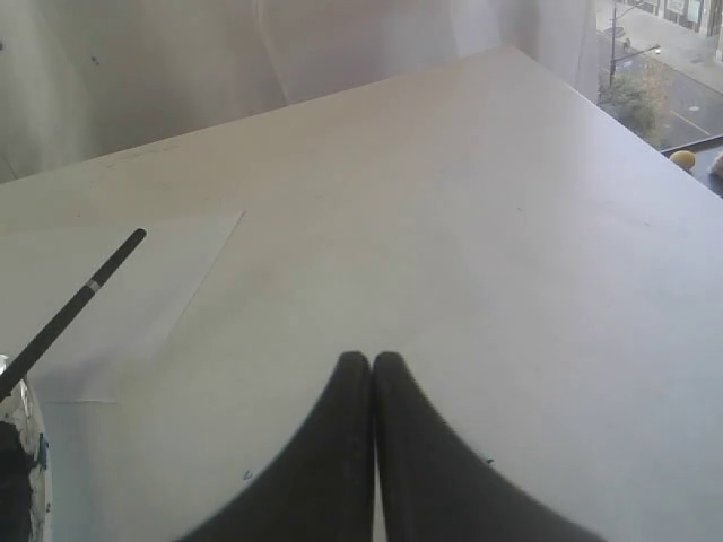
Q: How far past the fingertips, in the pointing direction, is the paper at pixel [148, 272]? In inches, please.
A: 13.0 in
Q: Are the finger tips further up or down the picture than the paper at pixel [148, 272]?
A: Down
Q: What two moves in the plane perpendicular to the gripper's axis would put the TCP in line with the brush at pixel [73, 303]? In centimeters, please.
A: Left: 19.1 cm, down: 9.3 cm
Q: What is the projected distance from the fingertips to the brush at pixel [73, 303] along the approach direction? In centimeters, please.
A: 24.1 cm
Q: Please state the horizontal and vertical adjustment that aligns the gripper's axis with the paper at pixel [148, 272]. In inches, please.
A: Left: 6.9 in, down: 4.3 in
